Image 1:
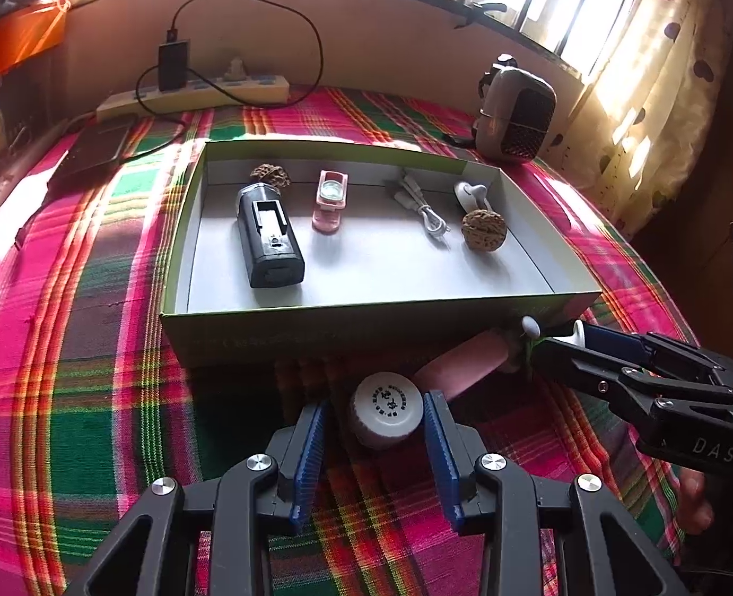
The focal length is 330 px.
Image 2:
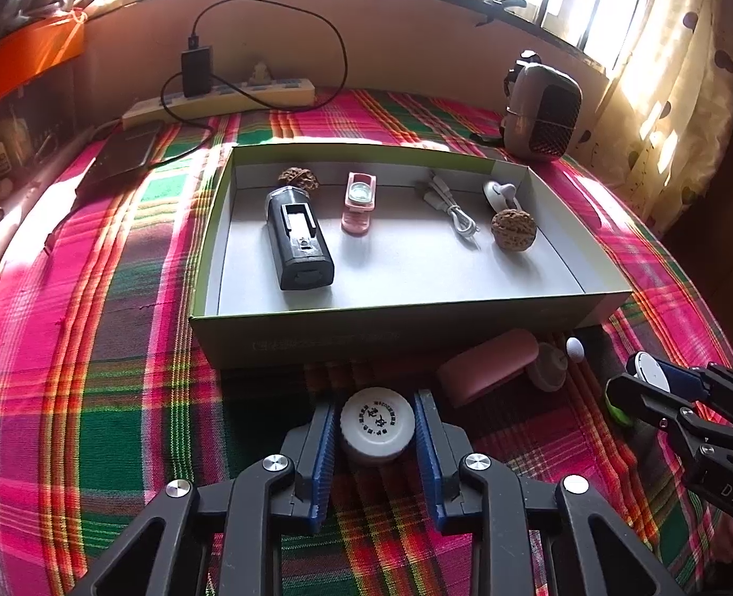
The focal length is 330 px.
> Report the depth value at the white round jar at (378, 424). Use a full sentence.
The z-distance from the camera to the white round jar at (378, 424) is 11.0 cm.
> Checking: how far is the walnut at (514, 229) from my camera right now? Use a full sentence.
Seen from the camera, the walnut at (514, 229) lies at a depth of 20.0 cm.
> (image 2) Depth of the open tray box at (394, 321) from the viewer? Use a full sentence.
The distance from the camera to the open tray box at (394, 321) is 12.5 cm.
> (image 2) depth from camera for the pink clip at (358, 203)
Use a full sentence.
Along the camera's viewing axis, the pink clip at (358, 203) is 18.4 cm out.
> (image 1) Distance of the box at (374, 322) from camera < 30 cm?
yes
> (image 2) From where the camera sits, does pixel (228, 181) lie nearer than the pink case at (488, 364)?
no
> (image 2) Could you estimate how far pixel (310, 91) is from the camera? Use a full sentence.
In camera coordinates, pixel (310, 91) has a depth of 35.3 cm.
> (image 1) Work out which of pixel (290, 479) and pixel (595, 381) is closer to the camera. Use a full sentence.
Comparing pixel (290, 479) and pixel (595, 381), the smaller distance from the camera belongs to pixel (290, 479).
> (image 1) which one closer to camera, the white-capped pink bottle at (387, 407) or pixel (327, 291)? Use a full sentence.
Looking at the white-capped pink bottle at (387, 407) and pixel (327, 291), the camera sits closer to the white-capped pink bottle at (387, 407).
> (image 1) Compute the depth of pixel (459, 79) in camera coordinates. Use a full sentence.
Pixel (459, 79) appears at a camera distance of 50.6 cm.
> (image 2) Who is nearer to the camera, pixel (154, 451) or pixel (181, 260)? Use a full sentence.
From the camera's viewpoint, the closer of pixel (154, 451) and pixel (181, 260) is pixel (154, 451).
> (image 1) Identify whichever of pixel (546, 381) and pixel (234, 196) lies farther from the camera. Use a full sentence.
Comparing pixel (234, 196) and pixel (546, 381), the more distant object is pixel (234, 196).
